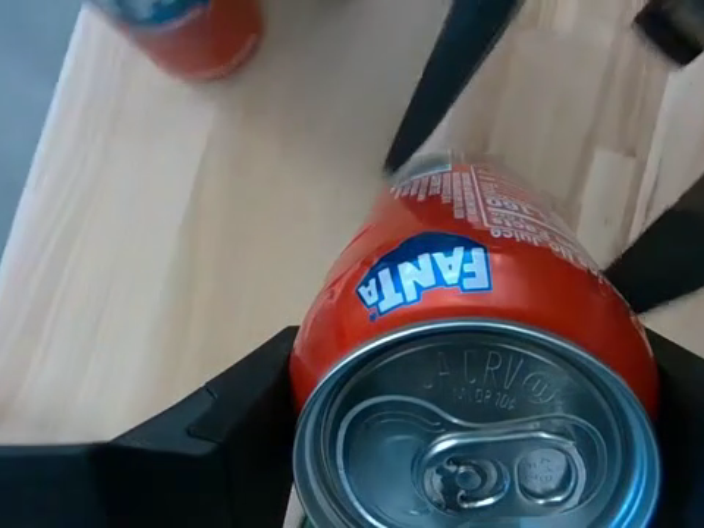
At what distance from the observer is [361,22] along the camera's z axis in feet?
0.834

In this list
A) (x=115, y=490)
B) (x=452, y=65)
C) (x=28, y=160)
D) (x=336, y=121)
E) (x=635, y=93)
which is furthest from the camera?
(x=28, y=160)

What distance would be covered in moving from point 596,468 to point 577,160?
37.3 centimetres

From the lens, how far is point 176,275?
0.258 meters

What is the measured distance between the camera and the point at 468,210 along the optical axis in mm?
81

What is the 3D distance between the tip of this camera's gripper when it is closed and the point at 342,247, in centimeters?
14.9

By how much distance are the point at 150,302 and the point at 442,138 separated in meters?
0.260

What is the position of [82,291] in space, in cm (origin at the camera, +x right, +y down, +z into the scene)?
(-14.2, 1.4, 26.2)

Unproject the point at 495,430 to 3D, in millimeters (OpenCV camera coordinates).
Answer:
(20, 23, 64)

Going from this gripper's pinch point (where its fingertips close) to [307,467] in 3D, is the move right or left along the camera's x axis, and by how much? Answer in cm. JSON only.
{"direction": "left", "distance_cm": 2.6}

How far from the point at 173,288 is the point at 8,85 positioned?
4.575 ft

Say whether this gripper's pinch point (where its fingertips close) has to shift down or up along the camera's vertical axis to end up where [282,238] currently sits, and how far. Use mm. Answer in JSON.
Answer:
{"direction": "up", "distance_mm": 33}

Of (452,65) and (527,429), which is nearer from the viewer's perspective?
(527,429)

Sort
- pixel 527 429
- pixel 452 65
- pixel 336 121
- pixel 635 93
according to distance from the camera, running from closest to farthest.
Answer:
pixel 527 429 → pixel 452 65 → pixel 336 121 → pixel 635 93

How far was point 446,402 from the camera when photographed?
0.065 m

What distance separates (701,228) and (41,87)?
1541mm

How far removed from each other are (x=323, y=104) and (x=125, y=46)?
0.365ft

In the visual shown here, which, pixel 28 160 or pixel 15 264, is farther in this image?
pixel 28 160

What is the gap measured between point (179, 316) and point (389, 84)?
165 millimetres

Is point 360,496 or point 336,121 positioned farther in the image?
point 336,121

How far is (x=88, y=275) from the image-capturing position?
262mm

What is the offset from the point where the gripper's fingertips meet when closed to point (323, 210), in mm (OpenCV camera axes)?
(-34, -48, 145)

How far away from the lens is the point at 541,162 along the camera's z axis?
387 mm

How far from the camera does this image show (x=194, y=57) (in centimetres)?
23.3

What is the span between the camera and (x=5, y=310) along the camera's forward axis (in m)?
0.265

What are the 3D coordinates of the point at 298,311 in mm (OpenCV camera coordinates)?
(-27, 25, 253)

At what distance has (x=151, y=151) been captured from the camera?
0.261m
